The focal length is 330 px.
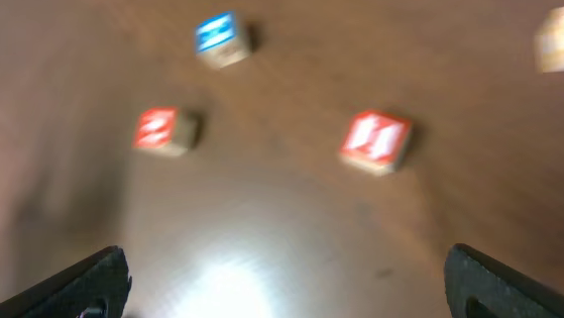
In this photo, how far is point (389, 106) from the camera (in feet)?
0.779

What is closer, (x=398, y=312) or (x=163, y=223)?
(x=398, y=312)

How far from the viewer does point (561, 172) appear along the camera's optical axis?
0.194m

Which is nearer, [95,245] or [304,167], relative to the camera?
[304,167]

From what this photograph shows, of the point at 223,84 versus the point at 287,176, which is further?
the point at 223,84

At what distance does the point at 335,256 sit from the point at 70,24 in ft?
1.343

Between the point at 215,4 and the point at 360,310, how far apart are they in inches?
11.65

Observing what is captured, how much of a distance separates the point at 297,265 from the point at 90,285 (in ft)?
0.550

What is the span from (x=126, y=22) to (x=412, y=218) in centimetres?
35.0

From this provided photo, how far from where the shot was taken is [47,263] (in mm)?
311

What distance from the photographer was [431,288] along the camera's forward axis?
0.664ft

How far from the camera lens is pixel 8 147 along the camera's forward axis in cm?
37.3

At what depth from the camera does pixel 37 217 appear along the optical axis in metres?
0.330

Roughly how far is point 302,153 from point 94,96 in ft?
0.796

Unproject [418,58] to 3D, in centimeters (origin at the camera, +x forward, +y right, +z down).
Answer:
(23.9, 10.1, -7.5)

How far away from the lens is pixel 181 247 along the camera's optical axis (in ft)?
0.875

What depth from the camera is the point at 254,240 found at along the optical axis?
0.813 feet

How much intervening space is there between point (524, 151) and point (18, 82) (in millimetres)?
523

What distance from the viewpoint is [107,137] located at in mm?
324

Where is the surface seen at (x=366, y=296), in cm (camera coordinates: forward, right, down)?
(21.3, 5.5, 8.9)

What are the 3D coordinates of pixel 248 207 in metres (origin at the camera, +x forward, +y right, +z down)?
(0.256, -0.026, 0.037)

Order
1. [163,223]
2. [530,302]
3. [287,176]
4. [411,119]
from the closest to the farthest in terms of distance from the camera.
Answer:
[530,302] < [411,119] < [287,176] < [163,223]

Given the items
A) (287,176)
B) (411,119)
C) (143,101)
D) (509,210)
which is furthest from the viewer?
(143,101)
